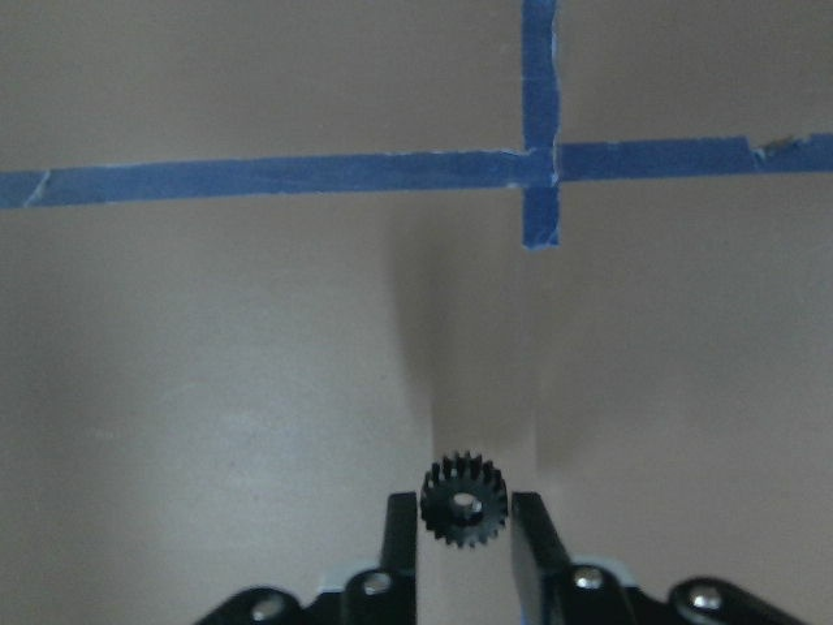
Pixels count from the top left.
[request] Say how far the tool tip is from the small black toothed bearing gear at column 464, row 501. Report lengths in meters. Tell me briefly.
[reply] I'd put it at 0.007 meters.
